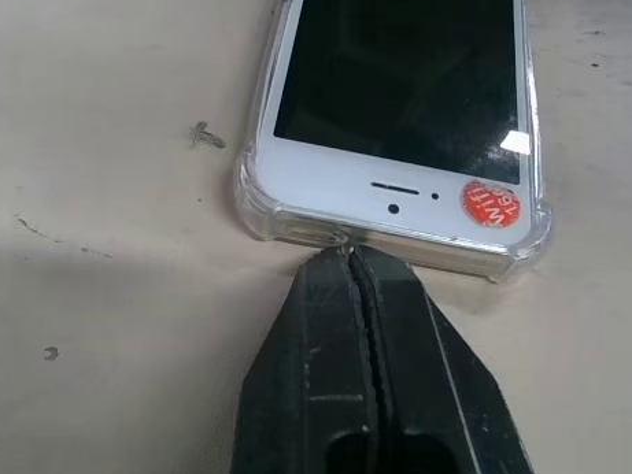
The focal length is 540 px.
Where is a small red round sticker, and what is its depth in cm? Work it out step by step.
Pixel: (492, 202)
Opposite edges: (461, 198), (520, 214)
Apparent size = sqrt((520 - 461)**2 + (214 - 198)**2) = 61 px
Physical size ~ 1.2 cm
Distance = focal length * physical size / apparent size = 540 * 1.2 / 61 = 10.6 cm
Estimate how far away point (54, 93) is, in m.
0.113
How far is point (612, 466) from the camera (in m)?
0.087
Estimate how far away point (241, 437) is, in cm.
6.4
